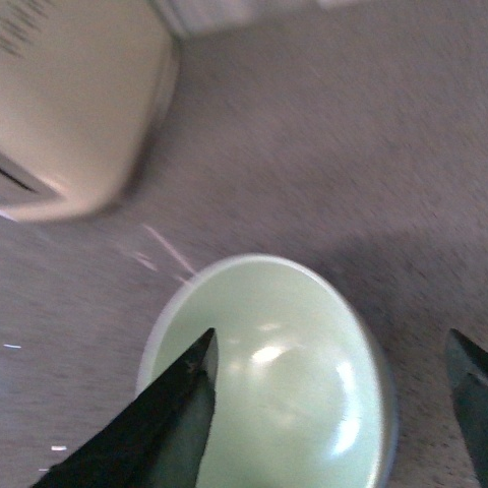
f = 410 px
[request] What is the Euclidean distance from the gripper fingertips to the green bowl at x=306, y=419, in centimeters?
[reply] 17.6 cm.
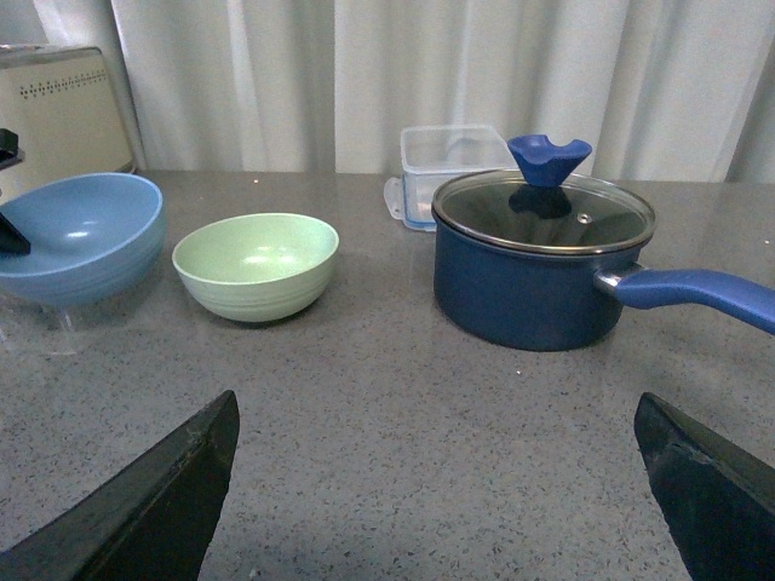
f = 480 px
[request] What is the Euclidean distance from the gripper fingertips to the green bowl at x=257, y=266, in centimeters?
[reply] 38.4 cm.
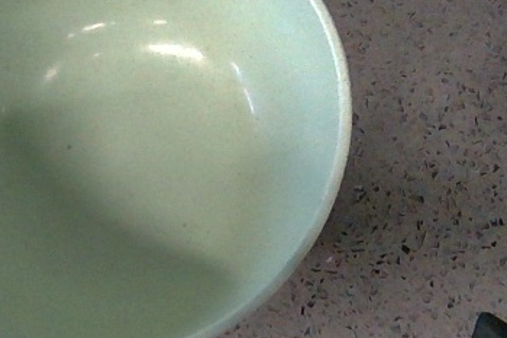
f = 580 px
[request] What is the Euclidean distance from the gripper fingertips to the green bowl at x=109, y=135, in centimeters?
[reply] 12.1 cm.
